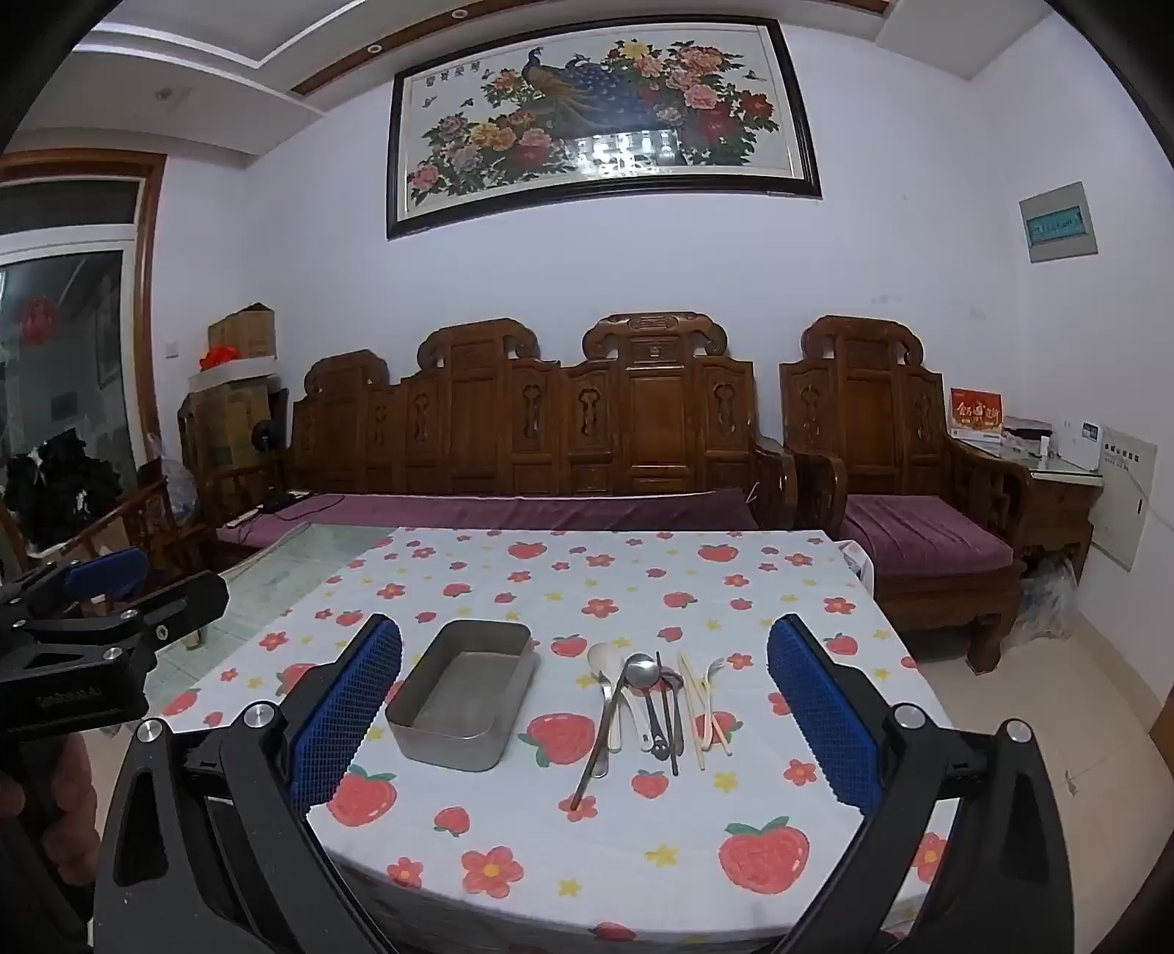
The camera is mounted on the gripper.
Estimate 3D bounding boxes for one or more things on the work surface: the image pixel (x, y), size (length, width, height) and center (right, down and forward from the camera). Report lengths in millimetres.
- gray metal tray: [458, 707]; [217, 145, 54]; [-140, 244, 470] mm

